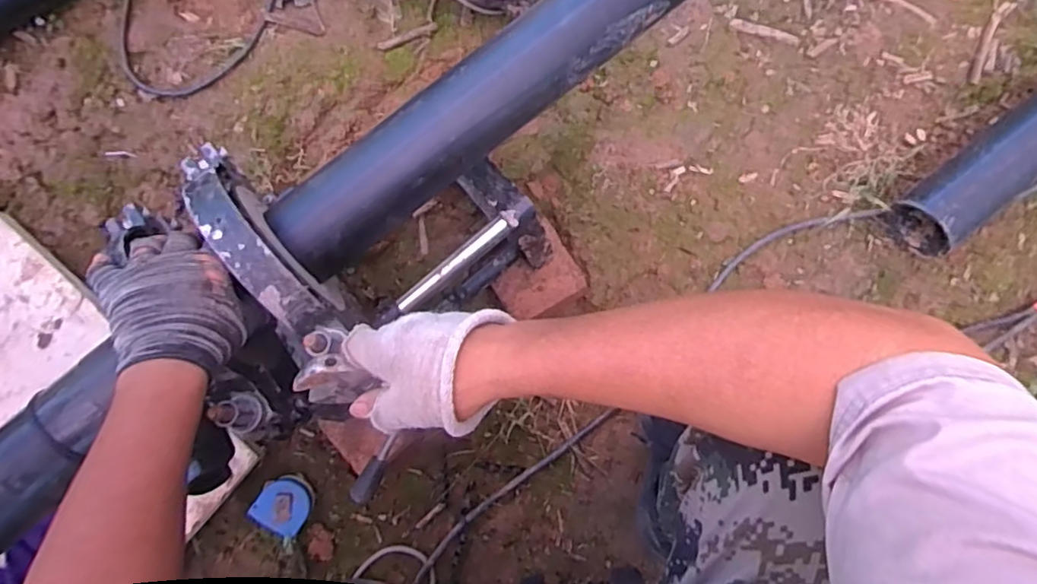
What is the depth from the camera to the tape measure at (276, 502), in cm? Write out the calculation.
Edges: (302, 477), (267, 530)
Actual size across the view ≈ 8.3 cm
Apparent size = √((302 - 267)² + (530 - 477)²) = 64 px
Focal length ≈ 610 px
Depth = focal length · actual size / apparent size = 610 · 8.3 / 64 = 79.1 cm
